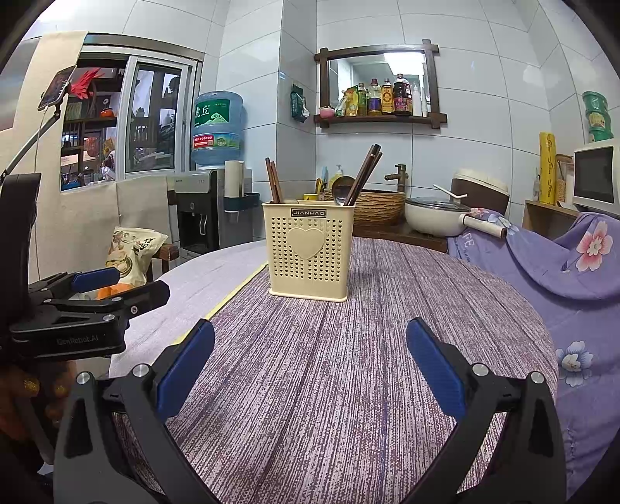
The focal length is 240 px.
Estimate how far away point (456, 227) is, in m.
0.760
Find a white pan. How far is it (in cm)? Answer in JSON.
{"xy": [429, 216], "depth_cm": 78.9}
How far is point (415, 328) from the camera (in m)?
0.098
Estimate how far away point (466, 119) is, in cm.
92.9
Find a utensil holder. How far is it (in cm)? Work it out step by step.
Position in the image: (309, 235)
Endpoints: (267, 246), (350, 253)
Apparent span = √((350 - 267)² + (253 - 246)²) = 83 px
Physical span ≈ 13.1 cm
Depth = focal length × physical span / apparent span = 240 × 13.1 / 83 = 37.9 cm
